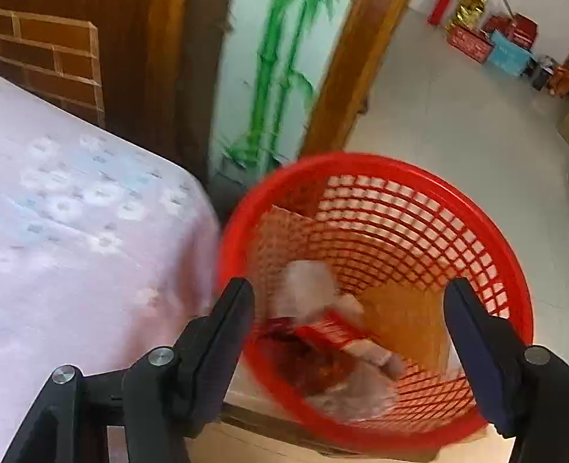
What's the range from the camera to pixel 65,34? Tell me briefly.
The z-distance from the camera to pixel 65,34 is 43.4cm.
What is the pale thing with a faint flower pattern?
A cloth or sheet-like cover
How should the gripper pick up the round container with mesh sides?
Grip its rim and keep it level.
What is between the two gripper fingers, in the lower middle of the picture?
It is a red plastic basket with a few items inside.
